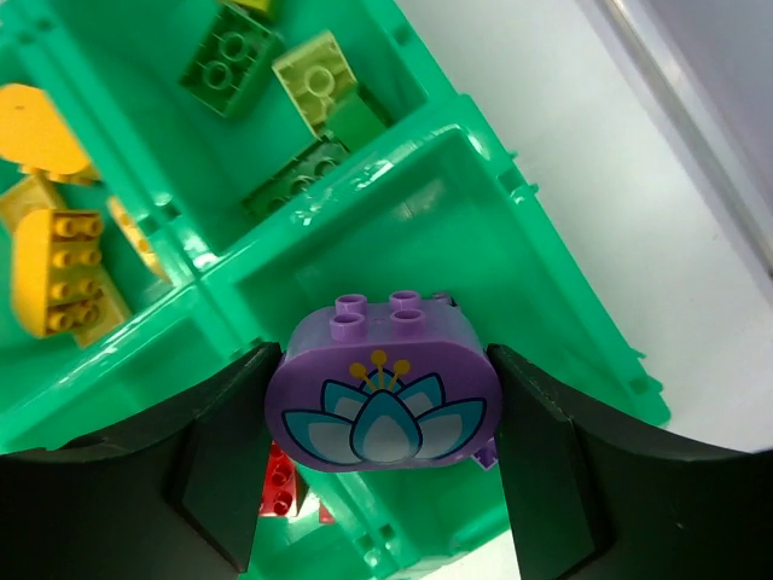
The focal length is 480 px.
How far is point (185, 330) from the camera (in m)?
0.190
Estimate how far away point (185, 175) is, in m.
0.203
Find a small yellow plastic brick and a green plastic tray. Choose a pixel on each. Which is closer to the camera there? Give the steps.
Small yellow plastic brick: at (315, 73), depth ≈ 22.2 cm
Green plastic tray: at (430, 210), depth ≈ 24.5 cm
Comparison: 22.2 < 24.5
Answer: small yellow plastic brick
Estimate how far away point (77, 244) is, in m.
0.240
